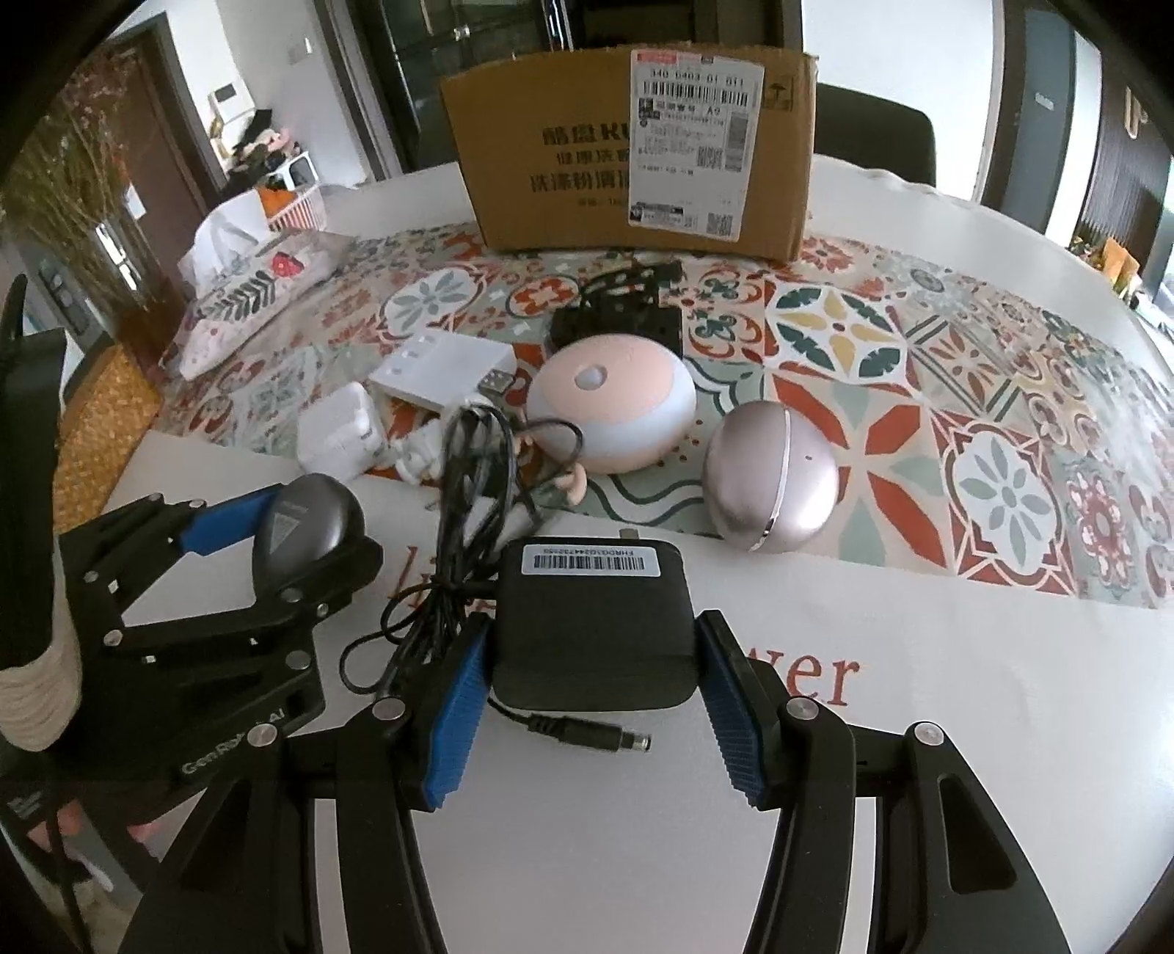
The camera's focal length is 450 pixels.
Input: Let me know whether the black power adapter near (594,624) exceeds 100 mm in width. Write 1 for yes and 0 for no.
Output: 0
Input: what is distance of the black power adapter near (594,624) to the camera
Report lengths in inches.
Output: 4.2 in.
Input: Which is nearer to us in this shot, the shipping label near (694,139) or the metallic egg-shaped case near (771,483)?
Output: The metallic egg-shaped case.
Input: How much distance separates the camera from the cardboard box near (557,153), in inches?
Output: 9.0 in.
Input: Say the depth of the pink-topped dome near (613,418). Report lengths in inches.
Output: 6.5 in.
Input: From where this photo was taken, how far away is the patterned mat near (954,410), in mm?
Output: 181 mm.
